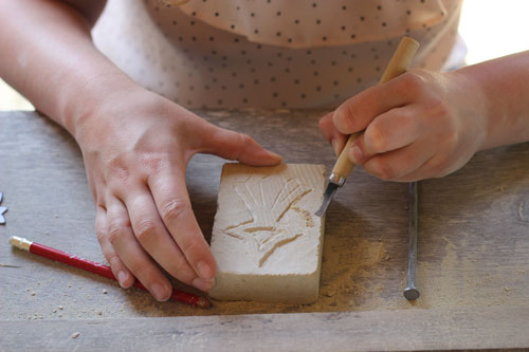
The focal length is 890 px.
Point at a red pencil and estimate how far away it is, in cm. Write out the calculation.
Pixel: (96, 267)
Edges: (10, 240), (208, 306)
Size in pixels = √((208 - 10)² + (306 - 240)²) = 209 px
Actual size ≈ 16.1 cm
Distance from the camera = focal length × actual size / size in pixels = 890 × 16.1 / 209 = 68.6 cm
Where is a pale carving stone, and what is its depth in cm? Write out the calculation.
Pixel: (269, 233)
Edges: (261, 300), (276, 166)
Size in pixels = √((276 - 261)² + (300 - 166)²) = 135 px
Actual size ≈ 10.2 cm
Distance from the camera = focal length × actual size / size in pixels = 890 × 10.2 / 135 = 67.2 cm
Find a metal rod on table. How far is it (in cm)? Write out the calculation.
Pixel: (413, 244)
Edges: (412, 299), (413, 182)
Size in pixels = √((413 - 412)² + (299 - 182)²) = 117 px
Actual size ≈ 8.7 cm
Distance from the camera = focal length × actual size / size in pixels = 890 × 8.7 / 117 = 66.2 cm
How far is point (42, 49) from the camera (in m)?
0.815
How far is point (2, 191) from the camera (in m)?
0.754
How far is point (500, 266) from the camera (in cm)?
67.1
